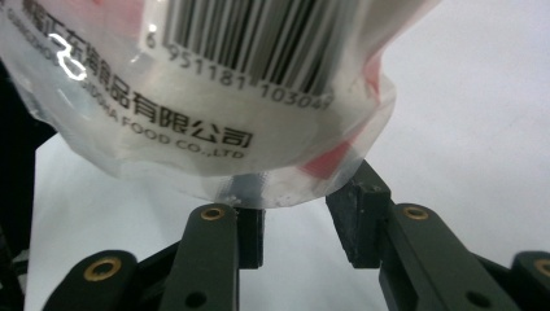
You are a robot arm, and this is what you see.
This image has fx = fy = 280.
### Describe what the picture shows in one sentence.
A shiny plastic package with printed Chinese text and a barcode is seen close up above the open black jaws of a gripper, with a plain white surface behind.

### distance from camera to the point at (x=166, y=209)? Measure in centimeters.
approximately 19.4 cm

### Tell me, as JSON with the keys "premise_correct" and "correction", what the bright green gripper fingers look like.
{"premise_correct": false, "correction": "The gripper fingers are black, not bright green, with brass-coloured rings at their joints."}

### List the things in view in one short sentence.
A plastic food package with a barcode, a black two-fingered gripper and a white surface are in view.

